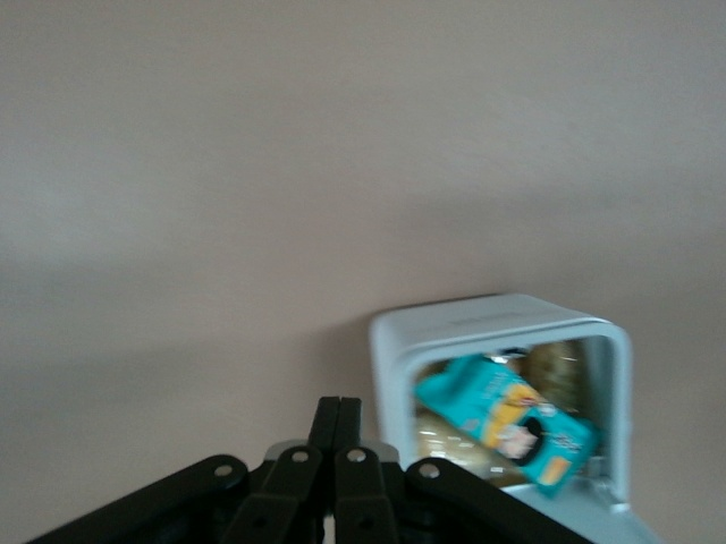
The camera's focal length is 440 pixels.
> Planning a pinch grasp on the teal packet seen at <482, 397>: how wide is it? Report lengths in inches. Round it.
The true width of the teal packet seen at <482, 397> is 2 inches.
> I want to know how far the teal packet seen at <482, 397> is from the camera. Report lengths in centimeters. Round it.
The camera is separated from the teal packet seen at <482, 397> by 29 centimeters.
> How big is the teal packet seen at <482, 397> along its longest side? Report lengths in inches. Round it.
At its longest, the teal packet seen at <482, 397> measures roughly 5 inches.
